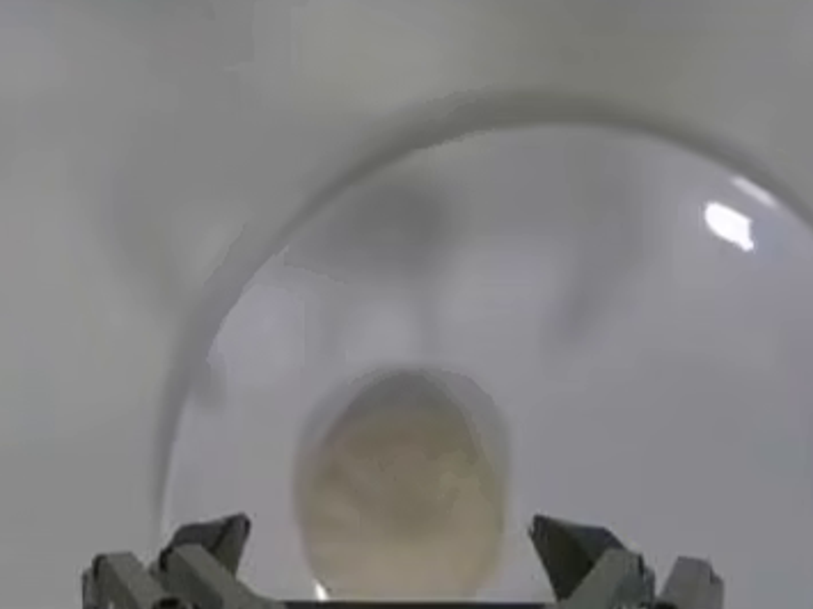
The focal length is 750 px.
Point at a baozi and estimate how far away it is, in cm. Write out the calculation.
Location: (401, 486)
Opposite edges: (296, 487), (504, 487)
Span in pixels = 504 - 296 = 208 px
Actual span ≈ 8.6 cm
Distance from the camera = focal length · actual span / span in pixels = 750 · 8.6 / 208 = 31.0 cm
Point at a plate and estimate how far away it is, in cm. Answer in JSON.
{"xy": [692, 319], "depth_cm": 32.0}
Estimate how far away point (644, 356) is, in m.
0.319
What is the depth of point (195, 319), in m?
0.303
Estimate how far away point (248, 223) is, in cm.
30.7
